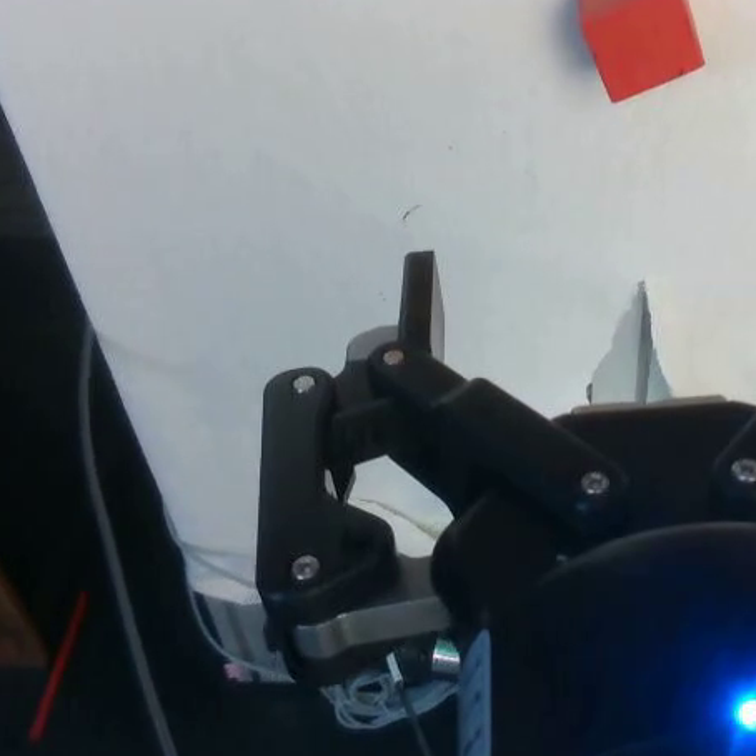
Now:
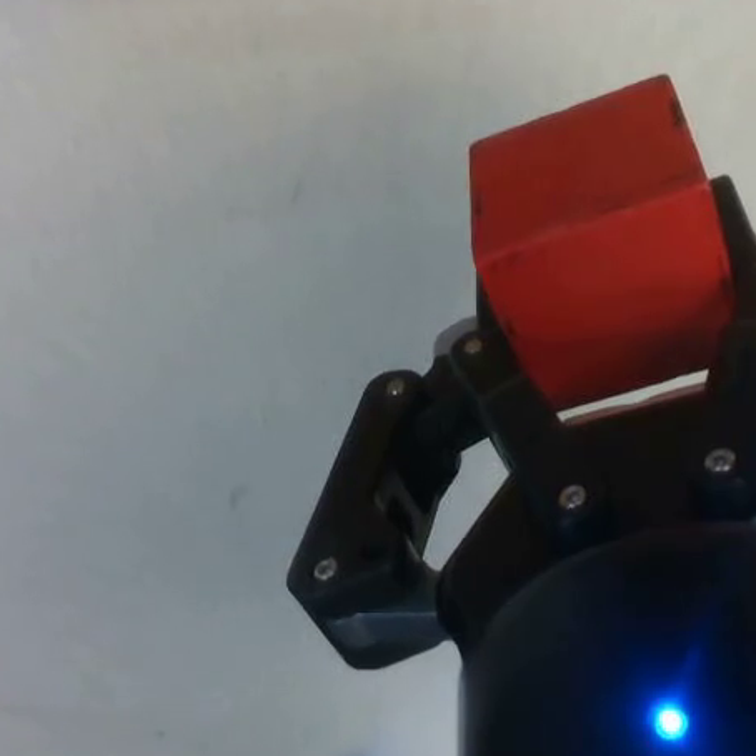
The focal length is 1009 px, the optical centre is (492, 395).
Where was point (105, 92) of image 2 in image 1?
out of view
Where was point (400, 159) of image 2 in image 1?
out of view
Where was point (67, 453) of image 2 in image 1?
[287, 149]
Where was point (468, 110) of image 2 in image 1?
out of view
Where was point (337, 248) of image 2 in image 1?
out of view
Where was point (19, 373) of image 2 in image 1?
[269, 71]
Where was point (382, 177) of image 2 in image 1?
out of view
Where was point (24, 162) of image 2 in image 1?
out of view
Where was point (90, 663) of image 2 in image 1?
[253, 345]
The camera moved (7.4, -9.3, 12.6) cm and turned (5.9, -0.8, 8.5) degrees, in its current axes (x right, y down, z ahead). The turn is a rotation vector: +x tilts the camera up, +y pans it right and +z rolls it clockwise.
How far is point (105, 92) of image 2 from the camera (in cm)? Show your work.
In image 1: out of view, so can't triangulate
Depth by eye: about 37.9 cm
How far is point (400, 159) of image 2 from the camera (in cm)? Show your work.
In image 1: out of view, so can't triangulate
Depth by eye: about 40.1 cm
